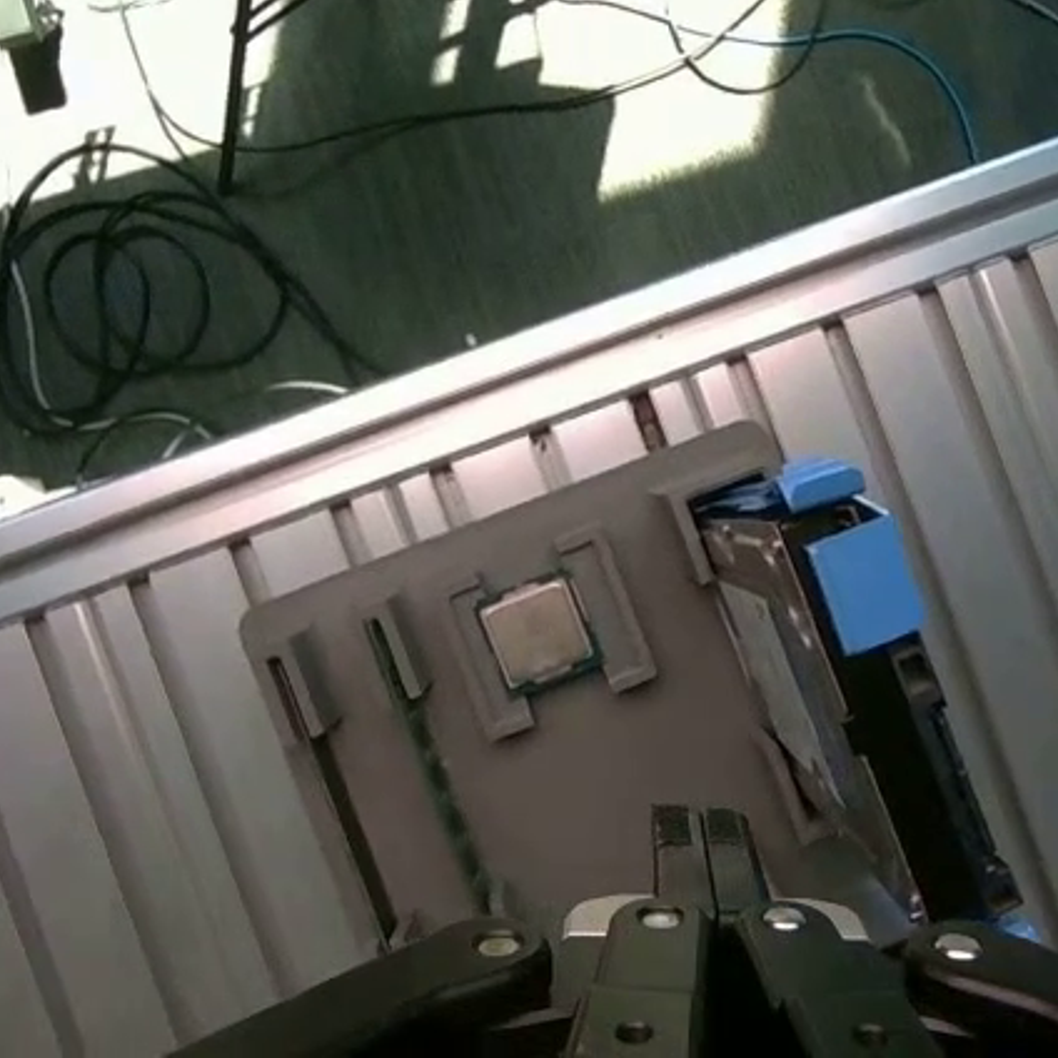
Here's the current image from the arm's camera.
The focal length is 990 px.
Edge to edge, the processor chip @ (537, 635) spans 0.033 meters.
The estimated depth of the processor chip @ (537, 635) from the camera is 0.352 meters.
